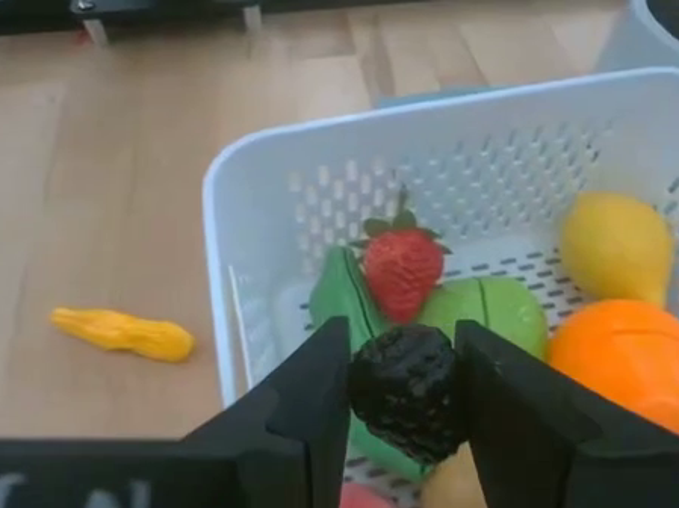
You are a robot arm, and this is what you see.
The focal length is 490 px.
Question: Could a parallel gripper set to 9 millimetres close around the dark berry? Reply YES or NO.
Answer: NO

